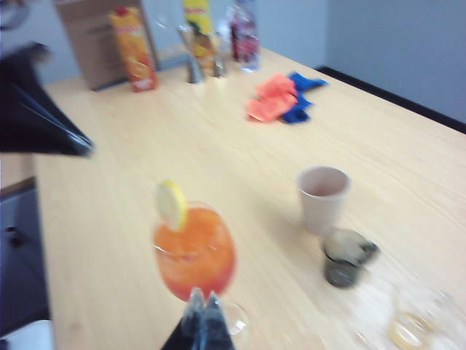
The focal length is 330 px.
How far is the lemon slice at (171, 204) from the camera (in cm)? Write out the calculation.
True size ~ 4.7 cm
Edges: (168, 180), (175, 230)
Size in pixels = sqrt((175 - 168)**2 + (230 - 180)**2) = 50 px
Depth = focal length * true size / size in pixels = 330 * 4.7 / 50 = 31.0 cm
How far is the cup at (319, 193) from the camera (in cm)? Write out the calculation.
True size ~ 10.3 cm
Edges: (307, 228), (329, 166)
Size in pixels = sqrt((329 - 307)**2 + (228 - 166)**2) = 66 px
Depth = focal length * true size / size in pixels = 330 * 10.3 / 66 = 51.5 cm
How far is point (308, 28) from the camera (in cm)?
245.1
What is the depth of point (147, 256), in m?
0.537
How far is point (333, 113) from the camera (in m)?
0.799
